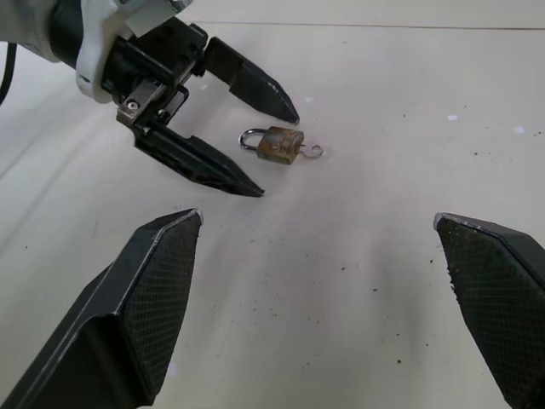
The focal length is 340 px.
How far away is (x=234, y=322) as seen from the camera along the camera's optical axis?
16.0 cm

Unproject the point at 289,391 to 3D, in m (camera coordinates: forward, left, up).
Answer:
(0.137, -0.009, -0.077)

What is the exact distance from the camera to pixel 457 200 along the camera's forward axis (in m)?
0.168

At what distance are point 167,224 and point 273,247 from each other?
0.338 feet

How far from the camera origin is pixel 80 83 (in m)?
0.169

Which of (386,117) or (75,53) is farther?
(386,117)

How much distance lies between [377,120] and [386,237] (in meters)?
0.084

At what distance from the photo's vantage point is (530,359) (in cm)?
6.4

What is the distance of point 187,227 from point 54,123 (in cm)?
27.0

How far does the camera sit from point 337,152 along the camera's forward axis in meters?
0.205

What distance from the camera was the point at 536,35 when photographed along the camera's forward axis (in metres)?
0.225

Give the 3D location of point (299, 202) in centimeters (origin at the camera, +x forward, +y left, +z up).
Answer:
(19.1, -1.8, 0.1)

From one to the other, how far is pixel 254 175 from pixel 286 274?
0.227 feet

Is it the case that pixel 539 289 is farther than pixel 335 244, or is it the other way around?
pixel 335 244

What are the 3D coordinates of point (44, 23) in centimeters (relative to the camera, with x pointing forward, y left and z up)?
(16.4, 11.0, 9.0)

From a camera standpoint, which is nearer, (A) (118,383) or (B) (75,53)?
(A) (118,383)

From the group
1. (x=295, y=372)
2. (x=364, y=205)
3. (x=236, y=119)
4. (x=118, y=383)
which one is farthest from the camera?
(x=236, y=119)

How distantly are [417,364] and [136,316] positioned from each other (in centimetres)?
11.6

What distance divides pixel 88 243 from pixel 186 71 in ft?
0.392

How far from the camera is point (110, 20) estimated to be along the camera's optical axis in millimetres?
144

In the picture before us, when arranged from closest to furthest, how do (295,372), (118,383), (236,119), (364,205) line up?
(118,383)
(295,372)
(364,205)
(236,119)

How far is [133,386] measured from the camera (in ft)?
0.212

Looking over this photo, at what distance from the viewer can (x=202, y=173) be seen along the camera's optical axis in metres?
0.183
